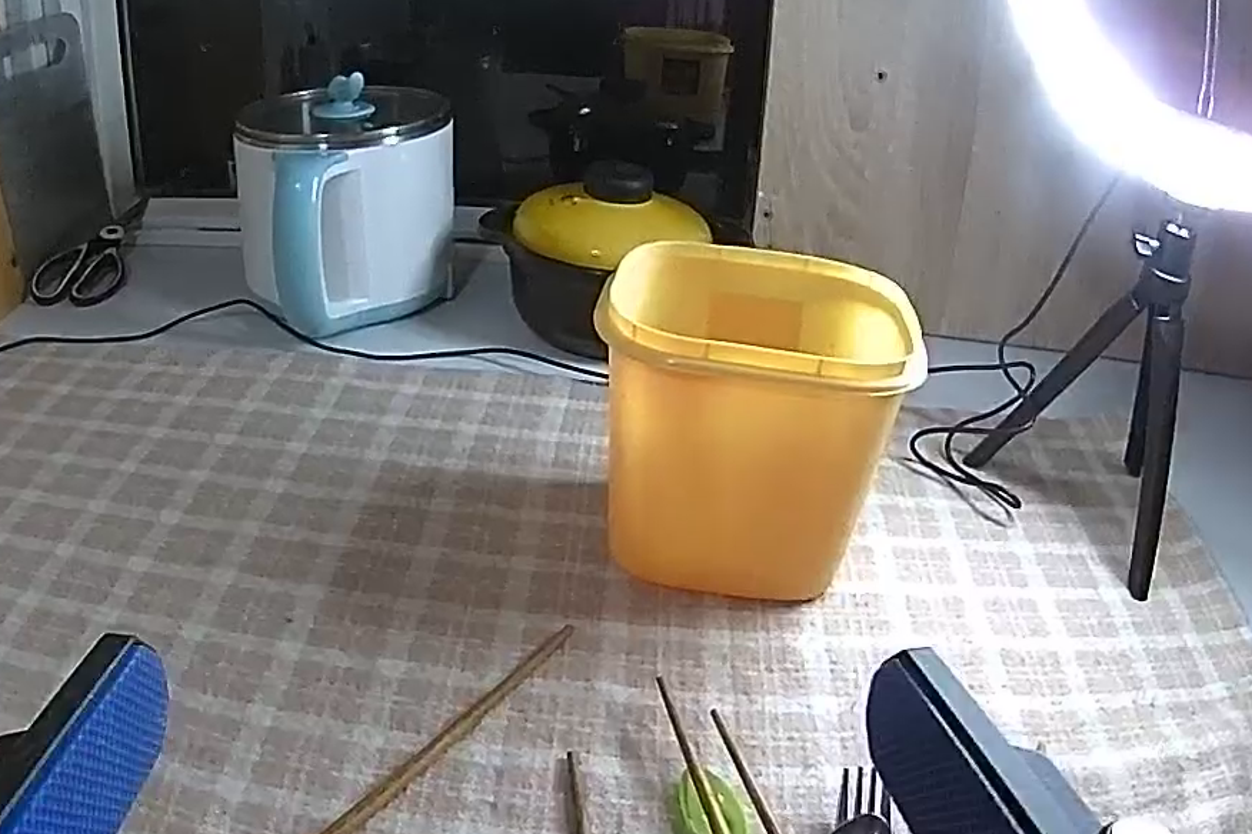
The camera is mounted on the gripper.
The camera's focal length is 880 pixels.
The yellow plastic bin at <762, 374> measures 4.8 inches across.
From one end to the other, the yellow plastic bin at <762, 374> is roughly 6.7 inches.
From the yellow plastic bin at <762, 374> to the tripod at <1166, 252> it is 10.7 inches.
